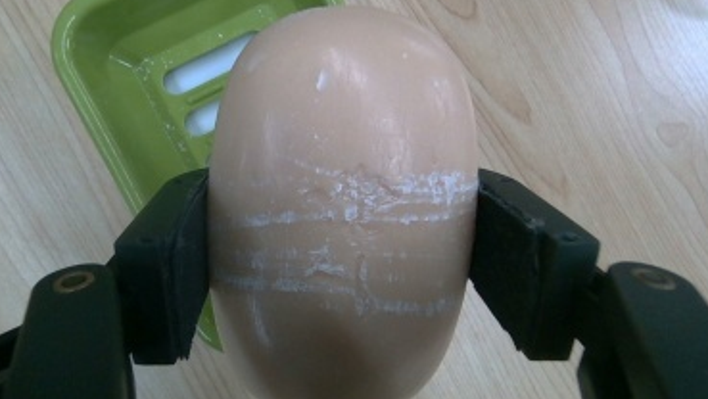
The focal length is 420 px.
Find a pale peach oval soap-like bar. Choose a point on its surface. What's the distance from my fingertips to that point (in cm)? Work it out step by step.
Where the fingertips would meet: at (346, 210), depth: about 11.2 cm
Pale peach oval soap-like bar: at (344, 181), depth: about 7.7 cm
Forward = object depth - fingertip depth = 7.7 - 11.2 = -3.5 cm
Right of the fingertips: about -0.3 cm
Down from the fingertips: about -0.7 cm
Total distance = sqrt(forward^2 + right^2 + down^2) = sqrt((-3.5)^2 + (-0.3)^2 + (-0.7)^2) = 3.6 cm
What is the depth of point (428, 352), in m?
0.086
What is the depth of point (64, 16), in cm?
12.7
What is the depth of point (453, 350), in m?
0.175
